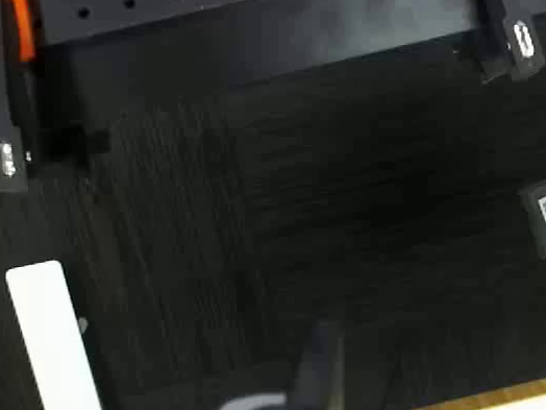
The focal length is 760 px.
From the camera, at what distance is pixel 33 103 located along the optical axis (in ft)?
1.520

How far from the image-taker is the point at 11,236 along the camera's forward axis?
1.246m

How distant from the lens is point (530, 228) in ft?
3.973

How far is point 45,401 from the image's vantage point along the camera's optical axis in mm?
1264

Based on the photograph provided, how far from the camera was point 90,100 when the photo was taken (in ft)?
1.566

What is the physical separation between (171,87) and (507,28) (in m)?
0.198

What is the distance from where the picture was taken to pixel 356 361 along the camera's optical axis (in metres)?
1.250

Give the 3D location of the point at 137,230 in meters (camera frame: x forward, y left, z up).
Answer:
(1.236, 0.204, -0.040)

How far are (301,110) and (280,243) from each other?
212mm

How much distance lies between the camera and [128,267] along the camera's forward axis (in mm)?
1244

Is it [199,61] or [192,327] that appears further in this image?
[192,327]

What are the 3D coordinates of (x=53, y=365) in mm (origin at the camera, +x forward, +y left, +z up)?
(1256, 334, -252)

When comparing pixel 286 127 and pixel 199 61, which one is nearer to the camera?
pixel 199 61

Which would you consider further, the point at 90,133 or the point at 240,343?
the point at 240,343

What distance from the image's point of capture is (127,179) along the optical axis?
4.026ft

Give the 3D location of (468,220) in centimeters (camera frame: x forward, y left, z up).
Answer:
(121.3, -31.6, -2.4)

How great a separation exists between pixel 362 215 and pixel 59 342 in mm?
507

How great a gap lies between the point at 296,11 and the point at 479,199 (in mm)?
819

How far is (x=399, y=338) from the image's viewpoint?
124.2 cm

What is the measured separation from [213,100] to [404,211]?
340 millimetres

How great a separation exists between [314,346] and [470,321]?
1.150 metres
